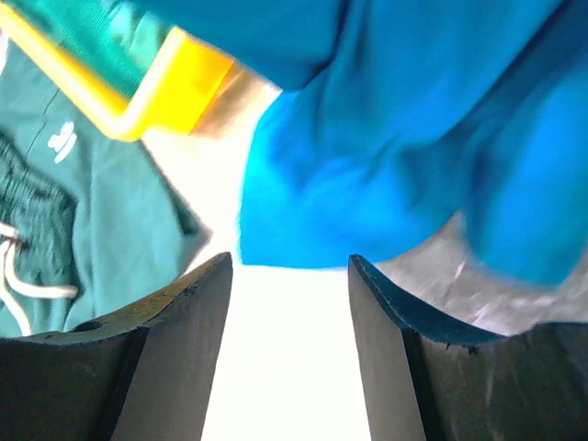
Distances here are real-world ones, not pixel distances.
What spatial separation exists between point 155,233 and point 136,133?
80mm

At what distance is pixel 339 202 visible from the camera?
0.669 ft

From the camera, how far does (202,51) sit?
0.724 feet

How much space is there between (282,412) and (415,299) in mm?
177

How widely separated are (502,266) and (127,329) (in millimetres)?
178

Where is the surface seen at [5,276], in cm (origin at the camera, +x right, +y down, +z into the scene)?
(-24.2, 4.7, 29.1)

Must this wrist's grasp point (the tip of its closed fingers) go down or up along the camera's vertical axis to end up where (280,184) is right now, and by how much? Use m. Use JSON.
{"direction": "up", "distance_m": 0.039}

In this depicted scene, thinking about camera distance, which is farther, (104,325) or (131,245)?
(131,245)

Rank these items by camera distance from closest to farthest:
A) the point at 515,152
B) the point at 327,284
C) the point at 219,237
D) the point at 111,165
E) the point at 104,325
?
the point at 104,325 < the point at 515,152 < the point at 327,284 < the point at 219,237 < the point at 111,165

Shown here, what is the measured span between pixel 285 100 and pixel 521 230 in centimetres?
15.0

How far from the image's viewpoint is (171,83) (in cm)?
21.4

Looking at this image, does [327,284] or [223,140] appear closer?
[327,284]

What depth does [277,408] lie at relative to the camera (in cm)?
23.3

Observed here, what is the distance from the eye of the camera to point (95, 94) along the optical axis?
0.756 ft

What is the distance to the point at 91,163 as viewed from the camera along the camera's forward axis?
0.298 m

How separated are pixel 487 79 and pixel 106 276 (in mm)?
281

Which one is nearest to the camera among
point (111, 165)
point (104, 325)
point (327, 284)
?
point (104, 325)

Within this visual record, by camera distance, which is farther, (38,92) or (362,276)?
(38,92)

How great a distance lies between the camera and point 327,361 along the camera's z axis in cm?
22.1

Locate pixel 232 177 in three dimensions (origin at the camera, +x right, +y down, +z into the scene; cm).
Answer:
(-4.8, -2.9, 25.5)

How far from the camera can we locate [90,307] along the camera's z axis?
285 mm

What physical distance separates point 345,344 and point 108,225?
0.657ft

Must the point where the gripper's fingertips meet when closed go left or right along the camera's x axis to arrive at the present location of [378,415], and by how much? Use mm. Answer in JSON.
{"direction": "right", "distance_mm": 25}

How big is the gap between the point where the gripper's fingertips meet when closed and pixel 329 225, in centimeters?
6.6

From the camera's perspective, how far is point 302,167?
211 mm

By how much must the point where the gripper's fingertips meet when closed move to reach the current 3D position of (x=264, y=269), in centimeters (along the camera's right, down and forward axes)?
(-1.9, 1.6, 9.3)

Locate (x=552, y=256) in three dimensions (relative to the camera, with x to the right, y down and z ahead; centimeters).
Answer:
(12.2, 1.9, 17.4)
